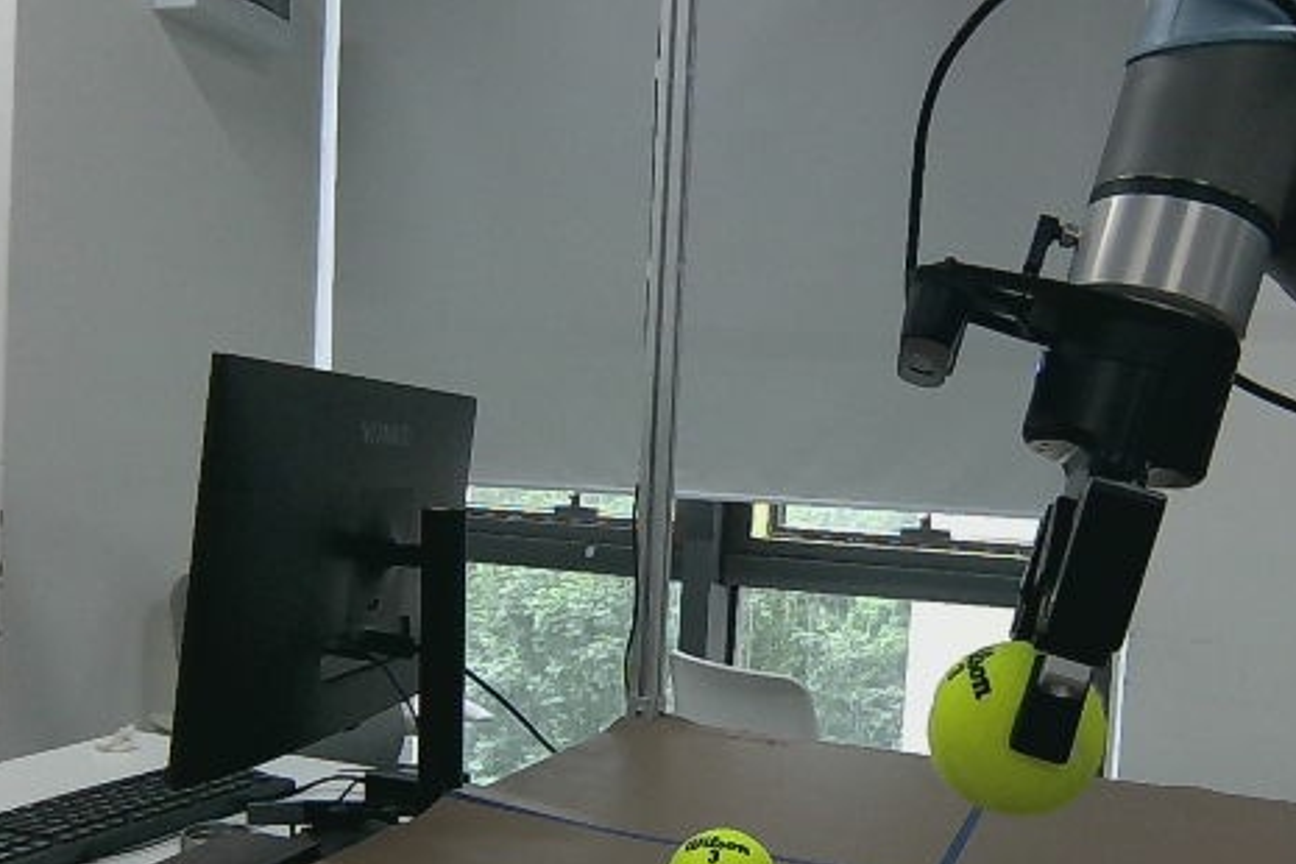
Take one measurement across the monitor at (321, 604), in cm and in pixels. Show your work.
Real span ≈ 31.7 cm
Endpoints: (316, 745), (330, 372)
Span in the image = sqrt((330 - 316)^2 + (745 - 372)^2) = 373 px
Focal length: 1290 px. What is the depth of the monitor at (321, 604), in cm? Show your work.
Depth = focal length * real span / span in the image = 1290 * 31.7 / 373 = 109.6 cm
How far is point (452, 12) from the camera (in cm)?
272.1
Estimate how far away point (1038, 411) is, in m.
0.52
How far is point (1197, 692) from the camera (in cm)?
234.6
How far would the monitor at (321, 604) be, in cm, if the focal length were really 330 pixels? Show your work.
Depth = focal length * real span / span in the image = 330 * 31.7 / 373 = 28.0 cm
